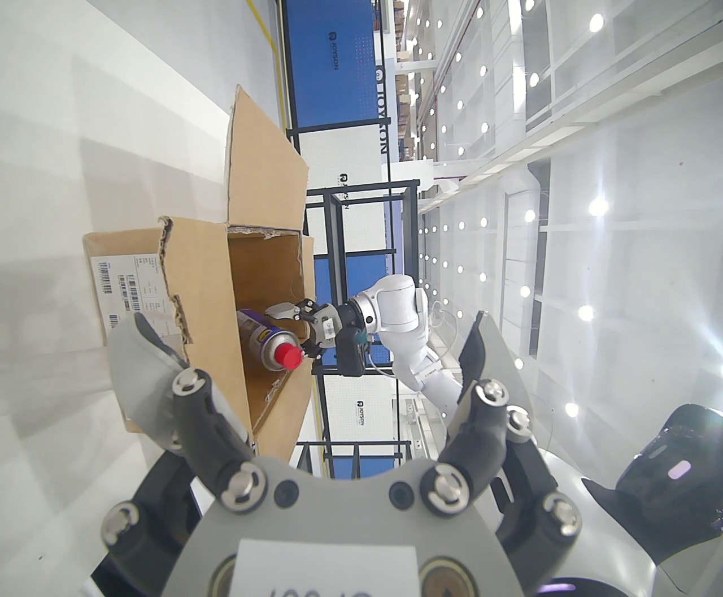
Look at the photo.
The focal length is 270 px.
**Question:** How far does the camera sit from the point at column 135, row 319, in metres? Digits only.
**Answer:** 0.091

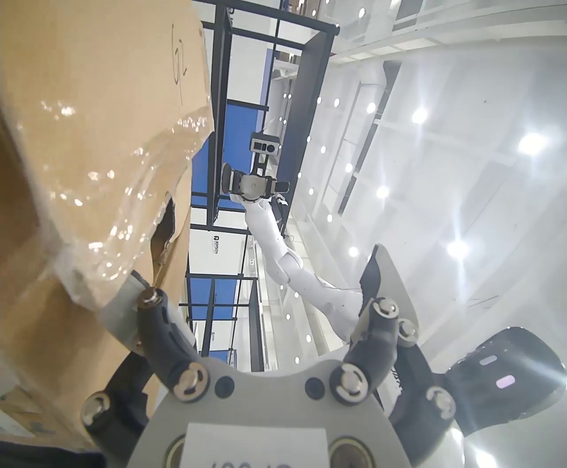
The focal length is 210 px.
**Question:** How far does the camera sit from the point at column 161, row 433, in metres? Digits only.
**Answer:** 0.048

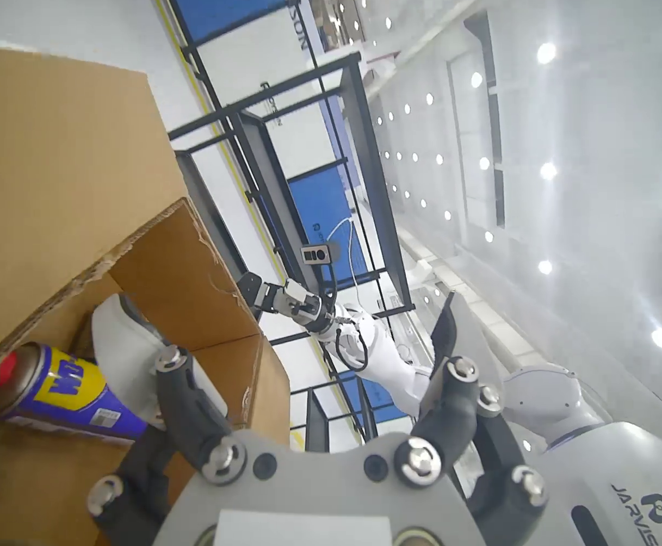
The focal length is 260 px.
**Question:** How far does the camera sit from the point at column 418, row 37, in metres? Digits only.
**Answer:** 4.412

